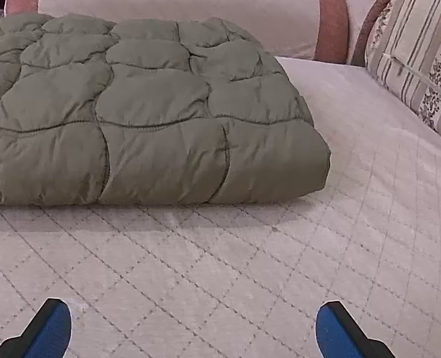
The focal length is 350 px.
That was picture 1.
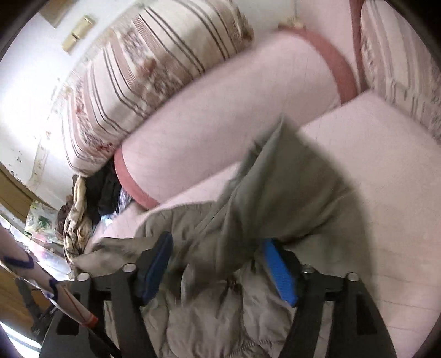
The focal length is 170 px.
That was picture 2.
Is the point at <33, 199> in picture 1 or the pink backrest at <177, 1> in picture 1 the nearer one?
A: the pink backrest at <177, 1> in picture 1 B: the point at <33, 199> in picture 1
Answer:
B: the point at <33, 199> in picture 1
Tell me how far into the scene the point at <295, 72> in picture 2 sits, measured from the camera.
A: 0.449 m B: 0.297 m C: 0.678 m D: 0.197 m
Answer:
B: 0.297 m
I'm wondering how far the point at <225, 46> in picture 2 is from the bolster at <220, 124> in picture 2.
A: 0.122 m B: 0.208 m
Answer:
B: 0.208 m
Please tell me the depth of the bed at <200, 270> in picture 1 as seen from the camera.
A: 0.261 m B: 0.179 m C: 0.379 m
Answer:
A: 0.261 m
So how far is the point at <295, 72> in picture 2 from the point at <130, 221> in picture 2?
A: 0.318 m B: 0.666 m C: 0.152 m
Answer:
B: 0.666 m
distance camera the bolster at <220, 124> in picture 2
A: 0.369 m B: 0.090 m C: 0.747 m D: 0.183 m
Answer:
A: 0.369 m
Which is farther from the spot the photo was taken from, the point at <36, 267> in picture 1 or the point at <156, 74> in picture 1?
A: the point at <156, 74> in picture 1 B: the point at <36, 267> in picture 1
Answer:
A: the point at <156, 74> in picture 1
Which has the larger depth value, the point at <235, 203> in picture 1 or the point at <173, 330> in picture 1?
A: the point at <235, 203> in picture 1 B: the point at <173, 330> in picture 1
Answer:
A: the point at <235, 203> in picture 1
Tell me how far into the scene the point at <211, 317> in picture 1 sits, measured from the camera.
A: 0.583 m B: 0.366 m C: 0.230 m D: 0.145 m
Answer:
C: 0.230 m
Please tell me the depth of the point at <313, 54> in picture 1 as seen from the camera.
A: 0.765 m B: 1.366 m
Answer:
A: 0.765 m
